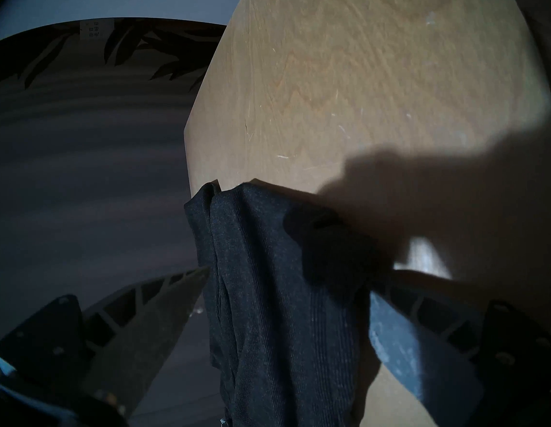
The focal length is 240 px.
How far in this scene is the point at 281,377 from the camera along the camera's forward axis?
16.4cm

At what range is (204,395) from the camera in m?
1.074

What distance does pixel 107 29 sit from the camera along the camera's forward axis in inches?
25.55

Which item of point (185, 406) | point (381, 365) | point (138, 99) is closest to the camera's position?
point (381, 365)

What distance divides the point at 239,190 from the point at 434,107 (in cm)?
15.9

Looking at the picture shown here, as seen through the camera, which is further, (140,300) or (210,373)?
(210,373)

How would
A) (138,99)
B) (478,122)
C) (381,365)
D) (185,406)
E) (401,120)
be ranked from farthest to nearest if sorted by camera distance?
1. (185,406)
2. (138,99)
3. (381,365)
4. (401,120)
5. (478,122)

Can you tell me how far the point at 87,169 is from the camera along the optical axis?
85.5 centimetres

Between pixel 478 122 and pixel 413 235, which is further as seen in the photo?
pixel 413 235

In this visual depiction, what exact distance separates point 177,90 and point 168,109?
0.330ft

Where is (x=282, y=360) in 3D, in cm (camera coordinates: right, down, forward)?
(0.5, 10.9, 16.7)

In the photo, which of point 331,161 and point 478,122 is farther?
point 331,161

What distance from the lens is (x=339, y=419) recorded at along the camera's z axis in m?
0.120

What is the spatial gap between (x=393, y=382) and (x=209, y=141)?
340 millimetres

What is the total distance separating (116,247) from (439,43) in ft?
3.659

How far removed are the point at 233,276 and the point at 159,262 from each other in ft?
2.907

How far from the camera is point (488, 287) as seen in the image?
61 millimetres

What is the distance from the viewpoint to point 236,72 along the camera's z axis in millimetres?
212

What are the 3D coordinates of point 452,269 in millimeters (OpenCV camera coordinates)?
(59, 19, 71)

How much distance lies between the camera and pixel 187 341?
1.052 meters

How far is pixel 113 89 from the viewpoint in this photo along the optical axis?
34.91 inches

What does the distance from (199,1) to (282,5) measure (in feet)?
1.326

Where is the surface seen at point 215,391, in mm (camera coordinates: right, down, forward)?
(-306, 904, 1101)
